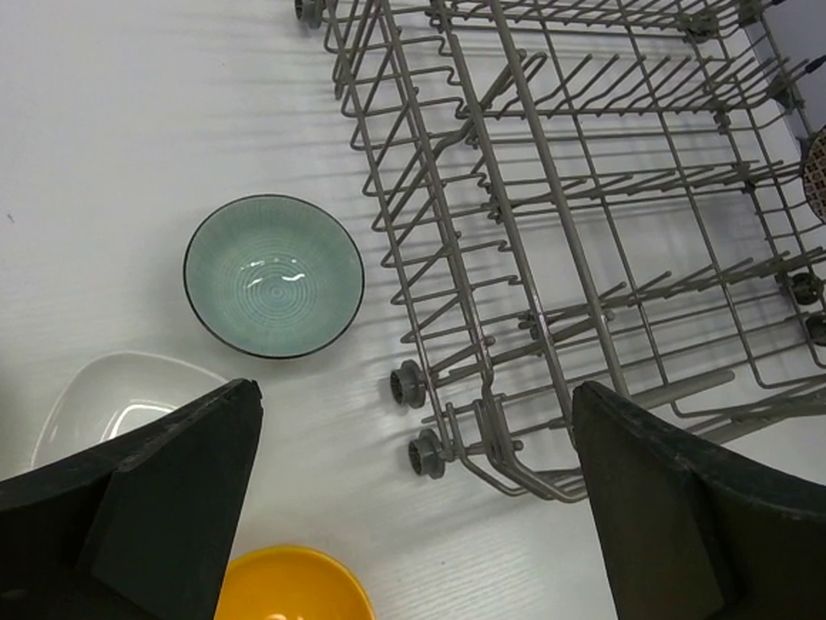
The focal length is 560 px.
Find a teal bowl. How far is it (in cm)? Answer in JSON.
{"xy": [272, 270], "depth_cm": 38.7}
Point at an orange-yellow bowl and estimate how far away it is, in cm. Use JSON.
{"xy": [291, 606], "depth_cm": 33.5}
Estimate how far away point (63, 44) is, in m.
0.404
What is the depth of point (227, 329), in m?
0.358
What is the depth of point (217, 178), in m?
0.417
